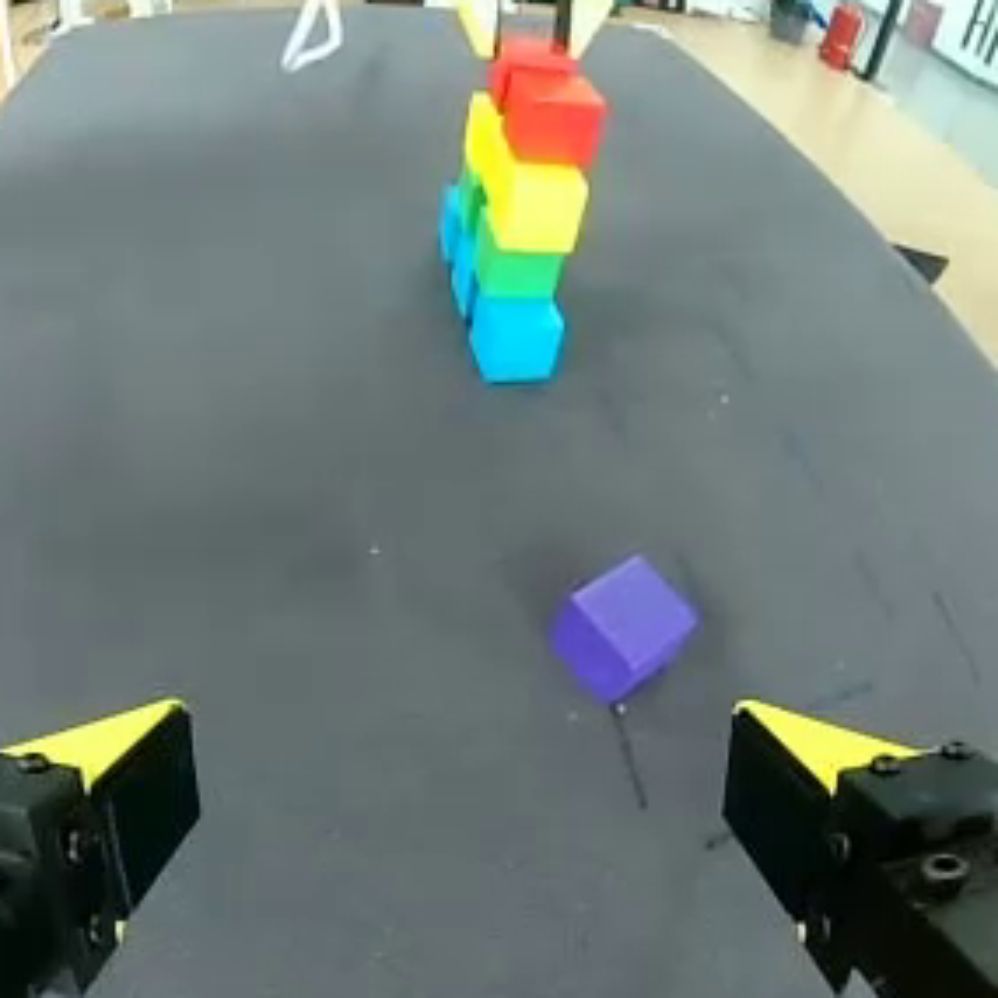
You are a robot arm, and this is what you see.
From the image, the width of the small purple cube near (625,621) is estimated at 0.040 meters.
